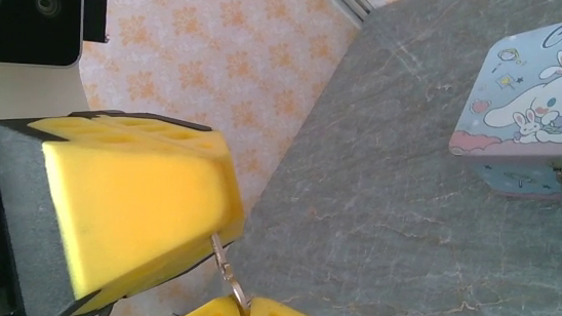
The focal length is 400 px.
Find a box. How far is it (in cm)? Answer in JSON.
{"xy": [514, 129], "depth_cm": 30.7}
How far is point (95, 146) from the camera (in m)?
0.086
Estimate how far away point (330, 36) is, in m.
0.841
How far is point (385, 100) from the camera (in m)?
0.597
